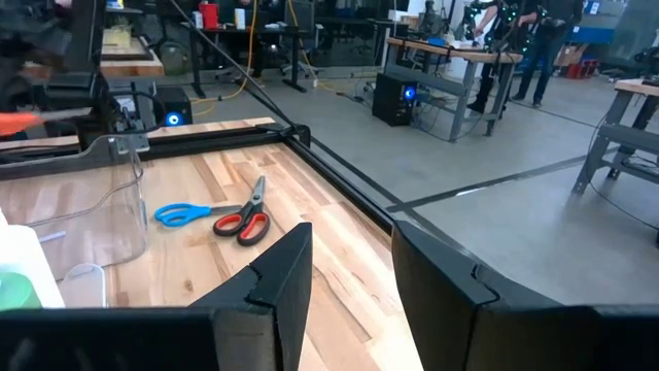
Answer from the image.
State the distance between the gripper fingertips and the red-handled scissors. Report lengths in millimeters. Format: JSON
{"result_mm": 395}
